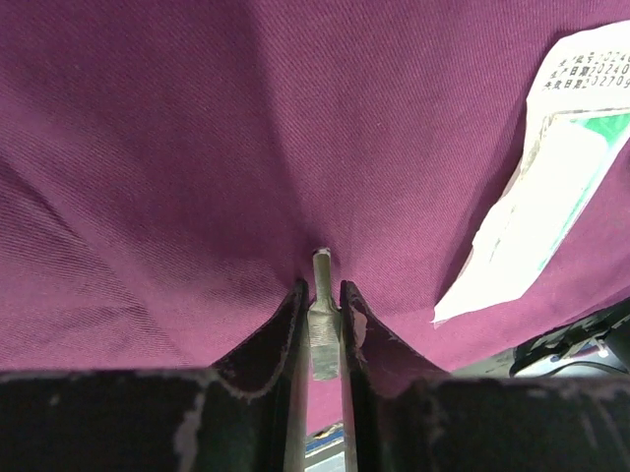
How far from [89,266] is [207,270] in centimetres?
3.0

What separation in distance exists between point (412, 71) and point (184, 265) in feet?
0.25

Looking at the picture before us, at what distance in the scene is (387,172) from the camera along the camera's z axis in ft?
0.39

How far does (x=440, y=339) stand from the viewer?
23.0 cm

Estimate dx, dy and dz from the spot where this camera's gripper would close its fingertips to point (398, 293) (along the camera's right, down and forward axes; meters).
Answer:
(0.031, 0.005, 0.024)

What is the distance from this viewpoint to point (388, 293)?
170 mm

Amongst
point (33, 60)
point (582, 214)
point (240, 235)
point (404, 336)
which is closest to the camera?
point (33, 60)

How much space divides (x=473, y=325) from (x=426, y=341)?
0.100 ft

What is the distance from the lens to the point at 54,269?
0.10 metres

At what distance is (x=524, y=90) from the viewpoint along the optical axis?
0.11 metres

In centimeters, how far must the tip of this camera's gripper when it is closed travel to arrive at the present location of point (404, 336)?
7.7

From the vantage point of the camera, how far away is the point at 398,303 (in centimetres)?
18.0

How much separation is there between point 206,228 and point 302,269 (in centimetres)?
4.0

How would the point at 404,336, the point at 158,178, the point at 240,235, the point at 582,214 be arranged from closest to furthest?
the point at 158,178, the point at 240,235, the point at 582,214, the point at 404,336

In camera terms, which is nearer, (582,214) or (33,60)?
(33,60)

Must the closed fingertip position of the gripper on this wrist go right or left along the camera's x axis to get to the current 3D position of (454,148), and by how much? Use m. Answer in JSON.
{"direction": "right", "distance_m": 0.037}

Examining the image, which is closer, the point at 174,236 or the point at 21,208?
the point at 21,208

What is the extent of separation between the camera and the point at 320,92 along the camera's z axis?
9.2cm

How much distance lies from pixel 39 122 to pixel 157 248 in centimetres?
4.1

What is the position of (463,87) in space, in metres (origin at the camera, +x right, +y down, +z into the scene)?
(0.037, -0.037, 0.105)

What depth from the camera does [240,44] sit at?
7.8 centimetres

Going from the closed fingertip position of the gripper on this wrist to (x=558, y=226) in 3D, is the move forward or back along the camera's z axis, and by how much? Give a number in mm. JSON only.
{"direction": "forward", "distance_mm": 19}

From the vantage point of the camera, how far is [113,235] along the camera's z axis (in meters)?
0.10

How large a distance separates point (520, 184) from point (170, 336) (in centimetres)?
12.5

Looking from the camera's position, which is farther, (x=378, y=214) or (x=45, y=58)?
(x=378, y=214)

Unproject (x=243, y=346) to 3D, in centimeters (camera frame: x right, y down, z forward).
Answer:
(-1.5, 2.3, 9.1)

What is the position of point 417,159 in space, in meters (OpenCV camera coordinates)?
(0.029, -0.021, 0.119)
